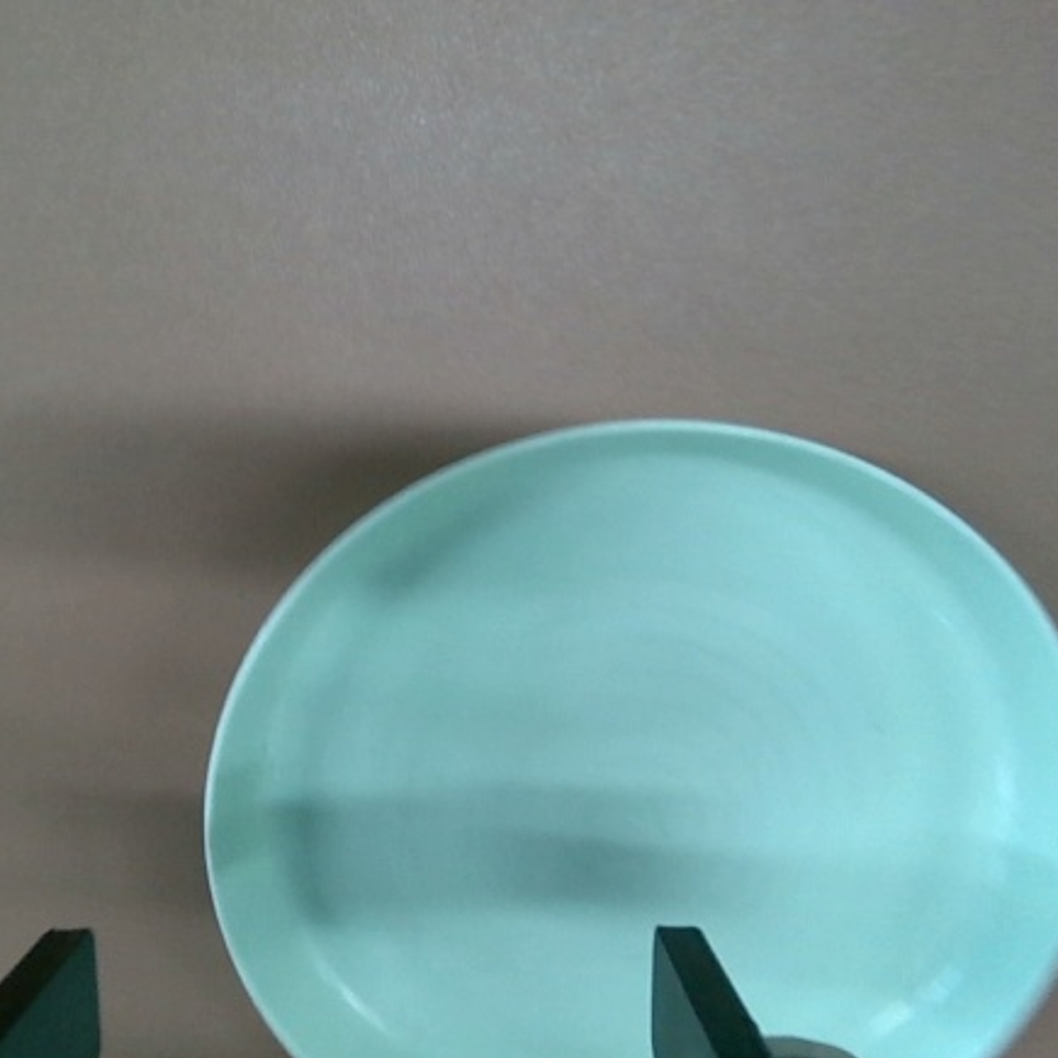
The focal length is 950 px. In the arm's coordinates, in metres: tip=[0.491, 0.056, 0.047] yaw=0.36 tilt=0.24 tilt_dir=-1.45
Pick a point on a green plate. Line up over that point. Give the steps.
Green plate: pixel (631, 679)
Going straight down, the gripper lands at: (404, 786)
Error right in the image ≈ 0.050 m
Error up in the image ≈ 0.027 m
Image right, in the arm's axes = (cos(yaw), sin(yaw)) = (cos(0.36), sin(0.36)) = (0.936, 0.352)
Image up, in the arm's axes = (-sin(yaw), cos(yaw)) = (-0.352, 0.936)
Move = error right × image right + error up × image up = 0.050 × (0.936, 0.352) + 0.027 × (-0.352, 0.936) = (0.037, 0.043) m
New position = tip + move = (0.491, 0.056) + (0.037, 0.043) = (0.528, 0.099) m
Distance to move = √(0.037² + 0.043²) = 0.057 m
Lined up before moving (within 0.02 m)? 0.057 ≥ 0.02, so no
